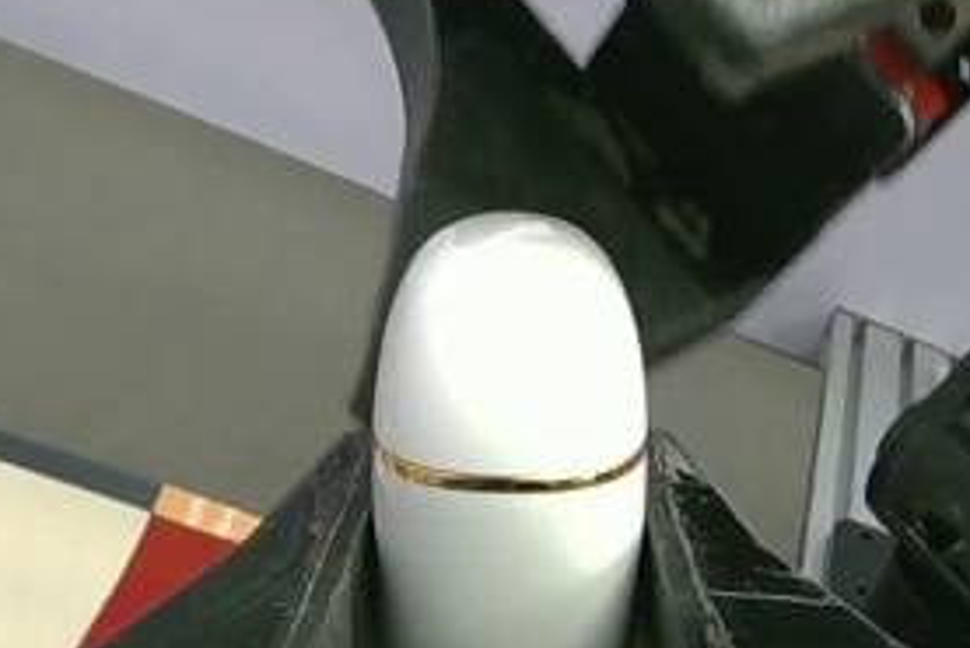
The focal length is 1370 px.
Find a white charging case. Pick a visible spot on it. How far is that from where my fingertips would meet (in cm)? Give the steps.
Where the fingertips would meet: pixel (510, 466), depth: about 14.9 cm
White charging case: pixel (506, 464), depth: about 10.9 cm
Forward = object depth - fingertip depth = 10.9 - 14.9 = -4.0 cm
Right of the fingertips: about -0.1 cm
Down from the fingertips: about -0.5 cm
Distance = sqrt(forward^2 + right^2 + down^2) = sqrt((-4.0)^2 + (-0.1)^2 + (-0.5)^2) = 4.0 cm
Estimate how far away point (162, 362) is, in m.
0.596
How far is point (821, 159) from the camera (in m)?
0.207
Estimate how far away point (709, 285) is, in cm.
21.4
